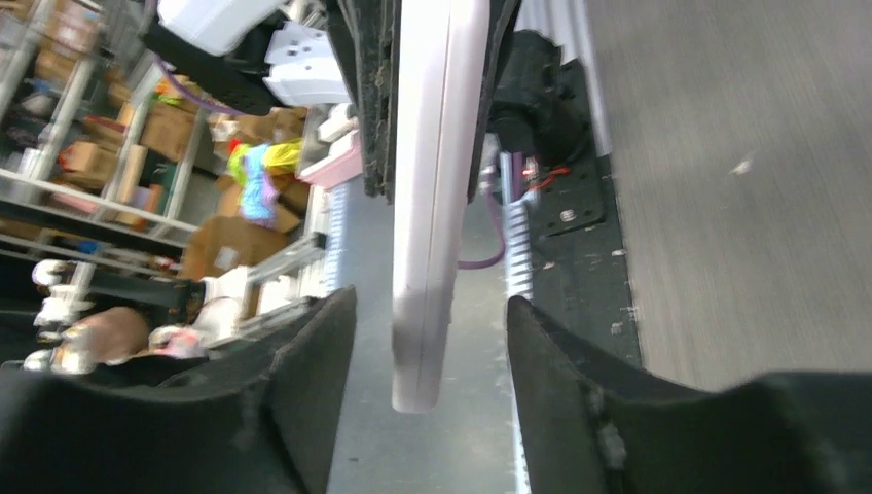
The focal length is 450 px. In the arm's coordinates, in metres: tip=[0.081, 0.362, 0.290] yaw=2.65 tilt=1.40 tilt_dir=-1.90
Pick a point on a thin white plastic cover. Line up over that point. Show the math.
Thin white plastic cover: at (443, 31)
Spot straight below the gripper: (690, 389)
Error right in the picture ~ 0.062 m (as if seen from straight overhead; perspective puts the point's pixel left of the landing spot)
Error up in the picture ~ 0.022 m
Picture right, in the arm's axes = (cos(yaw), sin(yaw)) = (cos(2.65), sin(2.65)) = (-0.882, 0.472)
Picture up, in the arm's axes = (-sin(yaw), cos(yaw)) = (-0.472, -0.882)
Move = error right * picture right + error up * picture up = 0.062 * (-0.882, 0.472) + 0.022 * (-0.472, -0.882) = (-0.065, 0.010) m
Target = tip + move = (0.081, 0.362) + (-0.065, 0.010) = (0.016, 0.372) m
Distance to move = sqrt((-0.065)**2 + 0.010**2) = 0.066 m
Lined up before moving (within 0.02 m)? 0.066 >= 0.02, so no
